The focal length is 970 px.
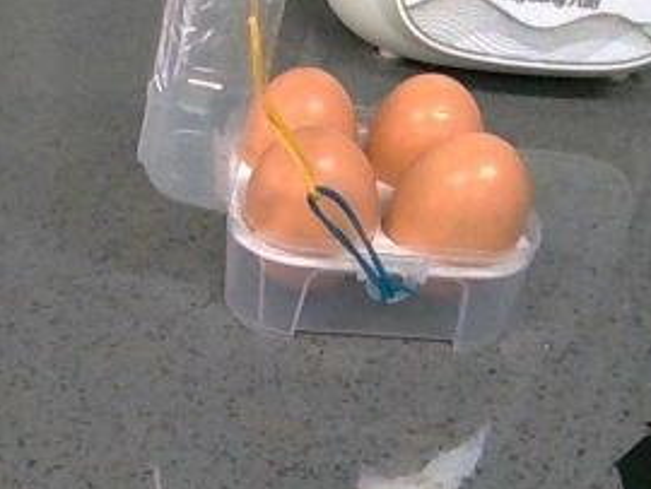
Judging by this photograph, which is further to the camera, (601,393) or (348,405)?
(601,393)

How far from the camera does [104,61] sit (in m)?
0.500

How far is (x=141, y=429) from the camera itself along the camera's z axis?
10.78 inches

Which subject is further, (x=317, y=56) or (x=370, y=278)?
(x=317, y=56)

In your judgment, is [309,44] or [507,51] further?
[309,44]

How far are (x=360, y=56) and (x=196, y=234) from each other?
0.710 feet

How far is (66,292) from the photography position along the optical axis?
32.3cm

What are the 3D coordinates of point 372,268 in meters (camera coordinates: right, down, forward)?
(0.013, 0.007, 0.301)

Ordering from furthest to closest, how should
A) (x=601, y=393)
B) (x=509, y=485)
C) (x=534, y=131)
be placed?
(x=534, y=131)
(x=601, y=393)
(x=509, y=485)

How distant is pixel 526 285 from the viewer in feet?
1.222

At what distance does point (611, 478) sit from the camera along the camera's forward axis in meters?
0.291

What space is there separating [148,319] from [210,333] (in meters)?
0.022

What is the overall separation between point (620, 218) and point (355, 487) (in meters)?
0.209

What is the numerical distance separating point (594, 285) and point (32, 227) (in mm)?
211

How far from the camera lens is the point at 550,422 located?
30.7 centimetres

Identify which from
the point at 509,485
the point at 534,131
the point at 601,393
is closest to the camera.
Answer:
the point at 509,485

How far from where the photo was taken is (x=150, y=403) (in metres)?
0.283

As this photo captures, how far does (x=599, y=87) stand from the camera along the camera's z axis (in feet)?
1.808

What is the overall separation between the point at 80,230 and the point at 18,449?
0.118 m

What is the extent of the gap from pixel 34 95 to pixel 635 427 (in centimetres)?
30.2

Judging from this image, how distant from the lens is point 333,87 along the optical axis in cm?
34.7

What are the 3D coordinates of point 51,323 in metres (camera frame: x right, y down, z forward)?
(-0.090, 0.026, 0.307)

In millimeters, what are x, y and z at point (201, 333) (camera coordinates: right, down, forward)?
(-41, 29, 315)
